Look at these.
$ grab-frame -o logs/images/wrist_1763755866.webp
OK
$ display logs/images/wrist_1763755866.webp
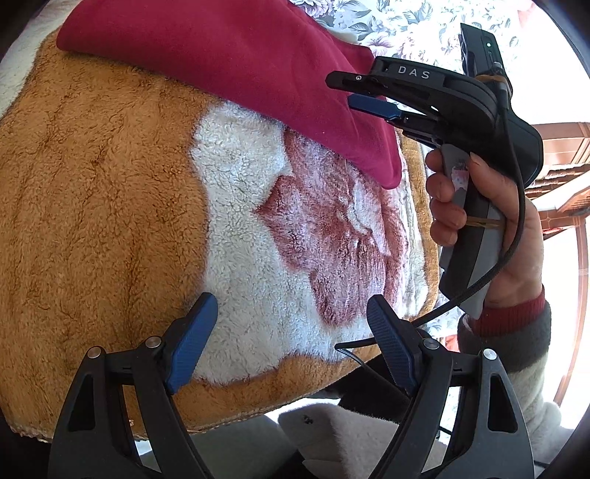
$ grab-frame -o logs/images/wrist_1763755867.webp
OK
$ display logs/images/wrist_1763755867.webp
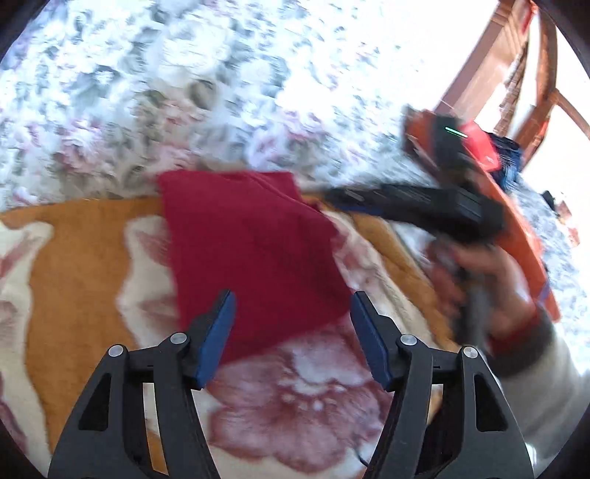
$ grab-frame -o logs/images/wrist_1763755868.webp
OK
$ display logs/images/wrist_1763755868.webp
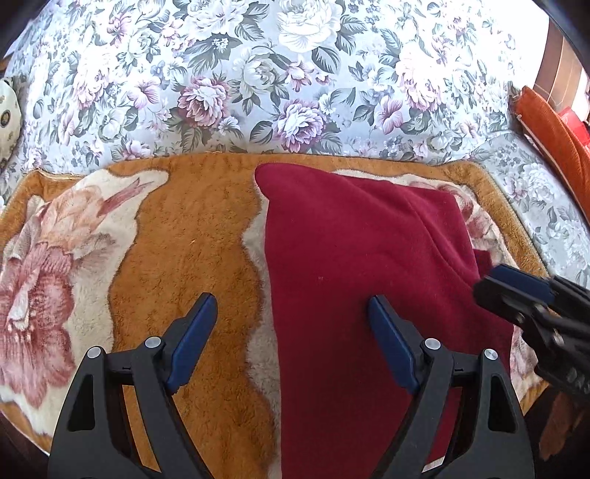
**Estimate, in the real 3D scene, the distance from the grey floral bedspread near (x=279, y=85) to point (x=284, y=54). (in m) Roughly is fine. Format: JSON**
{"value_m": 0.05}

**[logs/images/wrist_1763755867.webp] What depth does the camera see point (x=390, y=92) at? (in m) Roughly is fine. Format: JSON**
{"value_m": 0.41}

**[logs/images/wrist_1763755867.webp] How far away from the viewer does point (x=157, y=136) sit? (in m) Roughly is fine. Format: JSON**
{"value_m": 0.24}

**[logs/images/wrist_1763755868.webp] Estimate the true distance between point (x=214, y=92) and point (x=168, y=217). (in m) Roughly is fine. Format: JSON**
{"value_m": 0.19}

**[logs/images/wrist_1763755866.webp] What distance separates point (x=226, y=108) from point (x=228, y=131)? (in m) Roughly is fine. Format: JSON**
{"value_m": 0.02}

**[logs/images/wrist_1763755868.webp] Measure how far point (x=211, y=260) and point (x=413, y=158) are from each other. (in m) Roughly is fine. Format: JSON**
{"value_m": 0.37}

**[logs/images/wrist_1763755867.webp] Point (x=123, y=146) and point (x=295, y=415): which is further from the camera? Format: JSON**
{"value": "point (x=123, y=146)"}

